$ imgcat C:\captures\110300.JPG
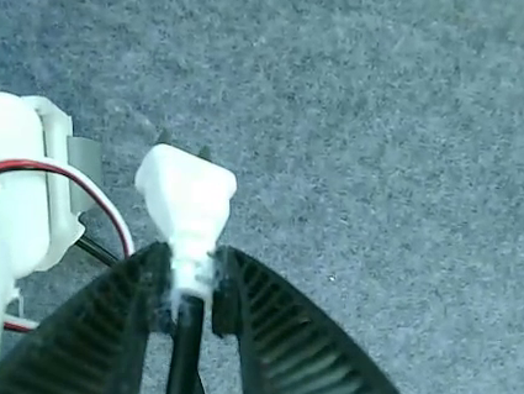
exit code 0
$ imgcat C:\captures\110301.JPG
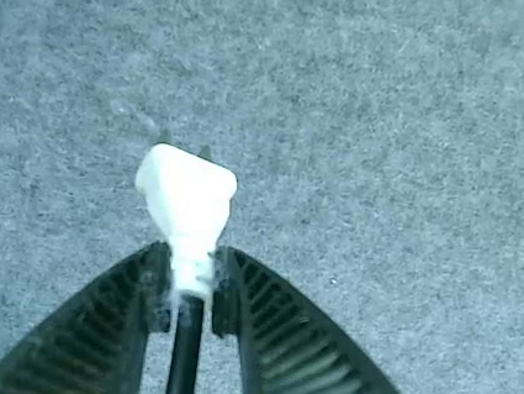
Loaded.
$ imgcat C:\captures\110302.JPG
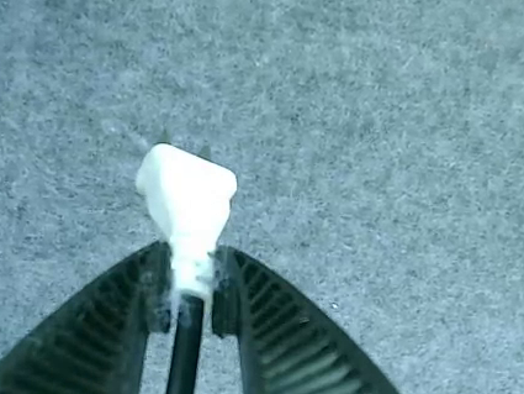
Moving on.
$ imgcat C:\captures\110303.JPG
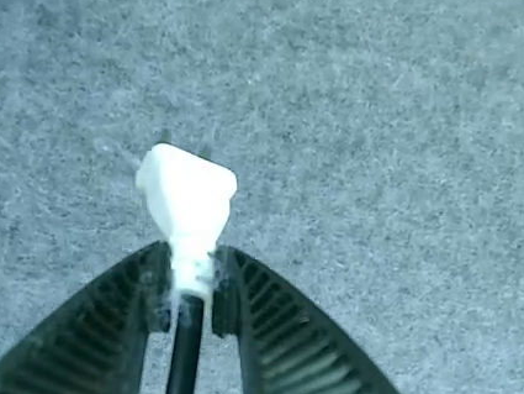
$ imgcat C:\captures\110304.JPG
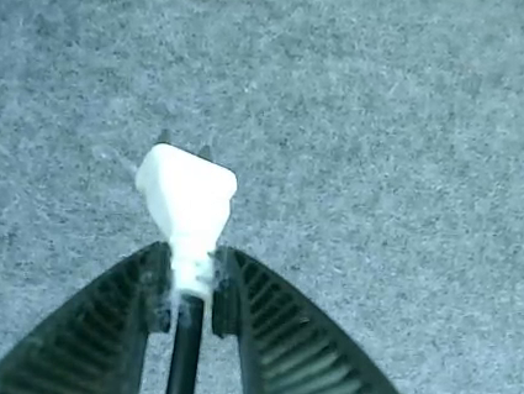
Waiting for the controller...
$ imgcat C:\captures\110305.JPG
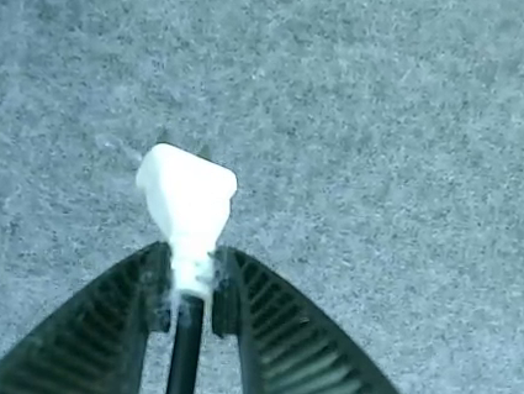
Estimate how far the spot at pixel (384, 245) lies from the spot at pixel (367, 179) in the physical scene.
Approx. 29 mm
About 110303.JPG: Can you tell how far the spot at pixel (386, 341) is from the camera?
Approx. 254 mm
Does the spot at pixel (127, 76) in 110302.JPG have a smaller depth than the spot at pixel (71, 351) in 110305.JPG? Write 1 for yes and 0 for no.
0
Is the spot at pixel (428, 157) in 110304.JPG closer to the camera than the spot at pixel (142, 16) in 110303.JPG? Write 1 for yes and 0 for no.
0
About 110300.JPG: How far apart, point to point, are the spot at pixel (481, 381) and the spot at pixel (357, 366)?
Approx. 215 mm
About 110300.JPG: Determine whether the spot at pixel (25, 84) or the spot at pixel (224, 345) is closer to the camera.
The spot at pixel (25, 84)
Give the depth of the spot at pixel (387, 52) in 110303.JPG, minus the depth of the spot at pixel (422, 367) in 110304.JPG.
-36 mm
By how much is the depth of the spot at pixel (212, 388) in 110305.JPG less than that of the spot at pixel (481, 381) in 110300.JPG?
40 mm
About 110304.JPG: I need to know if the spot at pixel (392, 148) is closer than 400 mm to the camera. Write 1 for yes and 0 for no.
1
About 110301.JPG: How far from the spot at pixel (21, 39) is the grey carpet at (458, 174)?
Approx. 193 mm
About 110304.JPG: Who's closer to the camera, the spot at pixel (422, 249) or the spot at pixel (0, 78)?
The spot at pixel (0, 78)
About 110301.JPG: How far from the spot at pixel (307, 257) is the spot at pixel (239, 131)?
Approx. 65 mm
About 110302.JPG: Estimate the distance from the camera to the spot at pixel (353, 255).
Approx. 243 mm
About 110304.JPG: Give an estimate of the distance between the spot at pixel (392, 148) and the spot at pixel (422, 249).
Approx. 47 mm
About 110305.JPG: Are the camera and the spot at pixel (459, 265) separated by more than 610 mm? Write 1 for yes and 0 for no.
0
